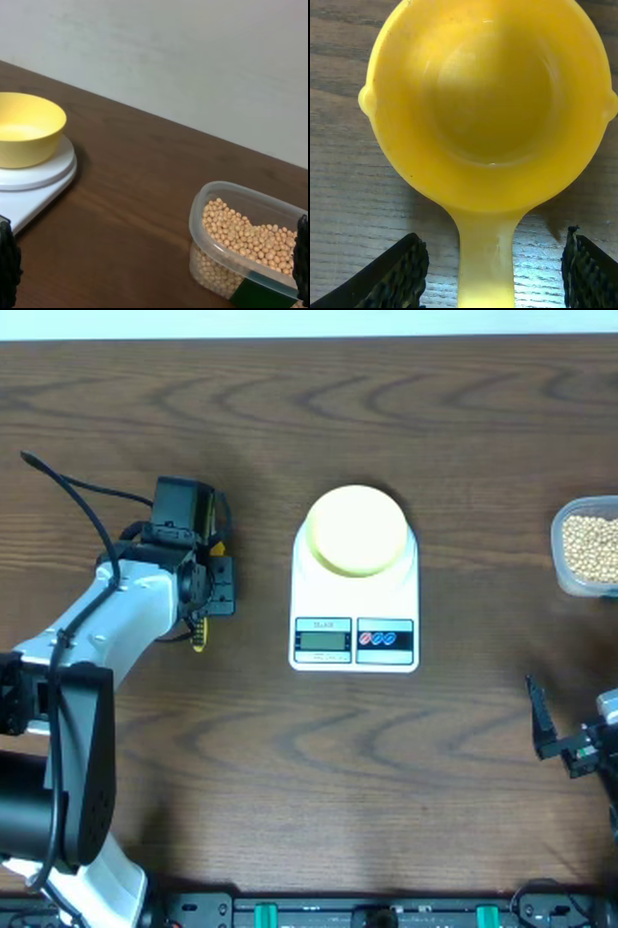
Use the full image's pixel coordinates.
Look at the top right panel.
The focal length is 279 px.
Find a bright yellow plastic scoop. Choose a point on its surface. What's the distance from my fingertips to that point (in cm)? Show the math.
Where the fingertips would meet: at (494, 252), depth: about 9.5 cm
Bright yellow plastic scoop: at (487, 95), depth: about 10.1 cm
Forward = object depth - fingertip depth = 10.1 - 9.5 = 0.6 cm
Right of the fingertips: about -0.3 cm
Down from the fingertips: about -5.5 cm
Straight-line distance = sqrt(forward^2 + right^2 + down^2) = sqrt(0.6^2 + (-0.3)^2 + (-5.5)^2) = 5.5 cm
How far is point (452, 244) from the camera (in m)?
0.111
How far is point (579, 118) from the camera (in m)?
0.086
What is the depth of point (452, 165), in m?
0.096
